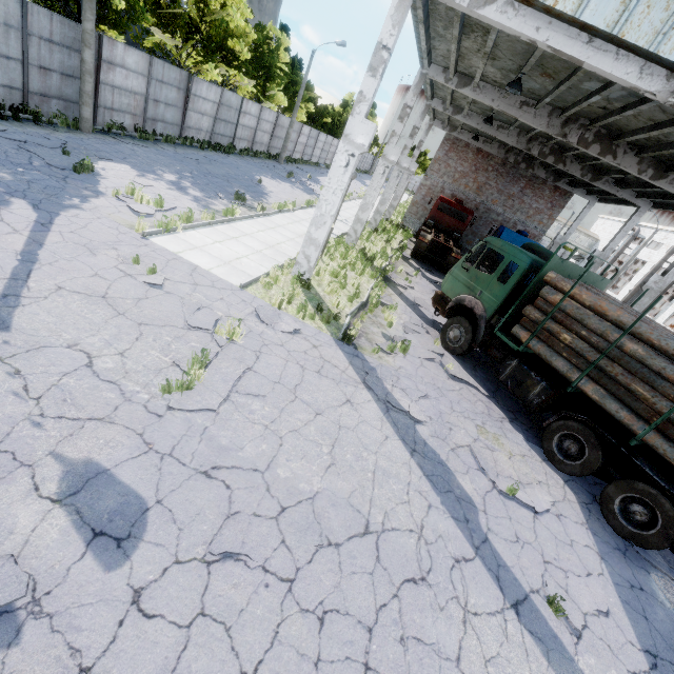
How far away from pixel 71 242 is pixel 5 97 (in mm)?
10653

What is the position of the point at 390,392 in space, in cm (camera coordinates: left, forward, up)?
(-124, 786, -129)

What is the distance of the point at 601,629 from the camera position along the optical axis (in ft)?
16.4

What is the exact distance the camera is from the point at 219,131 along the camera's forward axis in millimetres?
24438

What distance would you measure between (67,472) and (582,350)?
31.2 feet

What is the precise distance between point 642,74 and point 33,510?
12646 mm

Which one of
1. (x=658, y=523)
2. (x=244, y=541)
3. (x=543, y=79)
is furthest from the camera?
(x=543, y=79)

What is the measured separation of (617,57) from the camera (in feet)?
23.5

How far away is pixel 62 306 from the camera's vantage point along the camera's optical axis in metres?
5.91

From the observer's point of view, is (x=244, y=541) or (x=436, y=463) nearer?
(x=244, y=541)

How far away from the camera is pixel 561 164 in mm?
18438

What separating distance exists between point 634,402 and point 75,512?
374 inches

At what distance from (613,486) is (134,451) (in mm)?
9025

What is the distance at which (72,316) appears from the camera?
5.82m

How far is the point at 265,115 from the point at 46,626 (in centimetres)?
3385

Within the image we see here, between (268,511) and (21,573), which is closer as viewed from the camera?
(21,573)

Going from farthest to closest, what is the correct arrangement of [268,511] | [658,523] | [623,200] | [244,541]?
[623,200]
[658,523]
[268,511]
[244,541]

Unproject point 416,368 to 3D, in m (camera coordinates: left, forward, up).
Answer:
(-2.21, 9.37, -0.86)

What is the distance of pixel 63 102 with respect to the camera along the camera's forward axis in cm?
1445

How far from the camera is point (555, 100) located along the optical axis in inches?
489

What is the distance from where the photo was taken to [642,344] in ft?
22.4

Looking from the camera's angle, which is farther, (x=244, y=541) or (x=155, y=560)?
(x=244, y=541)

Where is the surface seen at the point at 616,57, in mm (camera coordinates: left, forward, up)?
(-5934, 7152, 5934)
